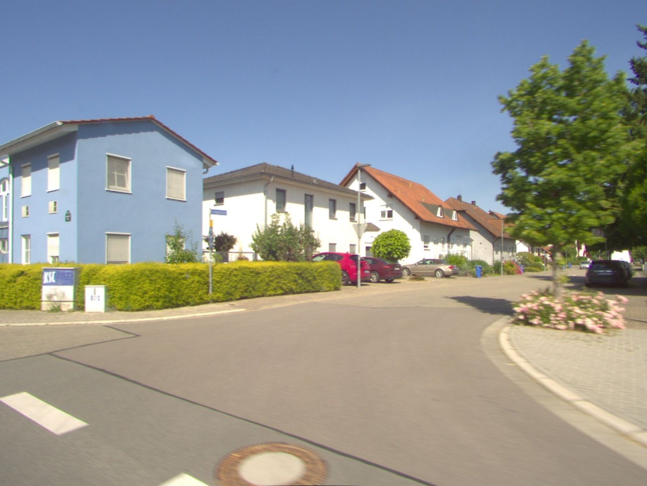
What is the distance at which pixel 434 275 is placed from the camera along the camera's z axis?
30449 mm

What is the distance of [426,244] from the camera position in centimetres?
3703

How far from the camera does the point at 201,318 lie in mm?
9676

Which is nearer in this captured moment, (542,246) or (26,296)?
(542,246)

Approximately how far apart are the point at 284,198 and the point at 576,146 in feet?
54.8

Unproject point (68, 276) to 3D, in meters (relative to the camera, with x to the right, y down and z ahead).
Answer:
(-6.61, 0.82, 10.04)

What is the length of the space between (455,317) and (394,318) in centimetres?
179

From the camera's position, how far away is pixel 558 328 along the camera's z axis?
8198mm

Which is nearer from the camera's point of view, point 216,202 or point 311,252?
point 311,252

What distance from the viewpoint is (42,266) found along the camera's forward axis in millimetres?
12278

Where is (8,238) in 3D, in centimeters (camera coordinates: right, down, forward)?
(-1480, -21, 1814)

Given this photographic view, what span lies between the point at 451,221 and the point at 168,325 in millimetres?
37990

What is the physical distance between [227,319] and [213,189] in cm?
1648

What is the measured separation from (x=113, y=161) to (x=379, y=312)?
11.2 meters

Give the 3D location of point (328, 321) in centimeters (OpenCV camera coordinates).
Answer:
(11, 174, 912)

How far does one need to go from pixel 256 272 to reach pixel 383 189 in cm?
2644

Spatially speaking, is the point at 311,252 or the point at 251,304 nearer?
the point at 251,304

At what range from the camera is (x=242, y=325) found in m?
8.72

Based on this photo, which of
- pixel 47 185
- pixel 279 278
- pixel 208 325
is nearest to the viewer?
pixel 208 325

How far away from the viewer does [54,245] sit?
14.5m

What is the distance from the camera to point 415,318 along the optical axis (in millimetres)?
9869

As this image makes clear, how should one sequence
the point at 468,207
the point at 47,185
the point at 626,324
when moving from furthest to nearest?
the point at 468,207
the point at 47,185
the point at 626,324

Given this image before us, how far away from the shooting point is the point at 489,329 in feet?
28.9
